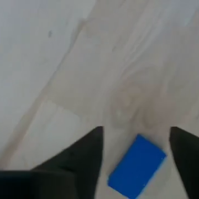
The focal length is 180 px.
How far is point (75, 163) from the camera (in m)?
0.063
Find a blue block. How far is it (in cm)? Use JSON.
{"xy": [136, 166], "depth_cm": 18.6}
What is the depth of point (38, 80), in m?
0.193
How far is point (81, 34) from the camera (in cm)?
18.7
